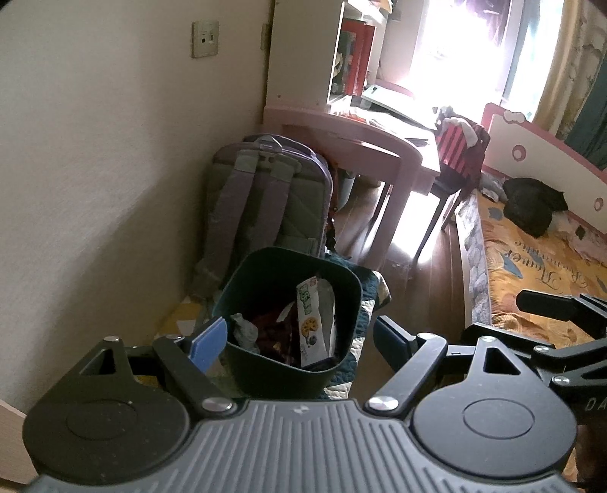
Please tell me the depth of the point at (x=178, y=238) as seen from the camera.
about 65.6 centimetres
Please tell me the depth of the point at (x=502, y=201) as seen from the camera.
about 137.7 centimetres
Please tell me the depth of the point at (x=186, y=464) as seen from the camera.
about 3.9 centimetres
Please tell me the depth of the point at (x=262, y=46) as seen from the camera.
about 65.2 centimetres
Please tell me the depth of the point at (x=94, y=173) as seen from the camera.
about 36.4 centimetres
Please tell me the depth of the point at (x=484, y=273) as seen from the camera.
about 101.8 centimetres
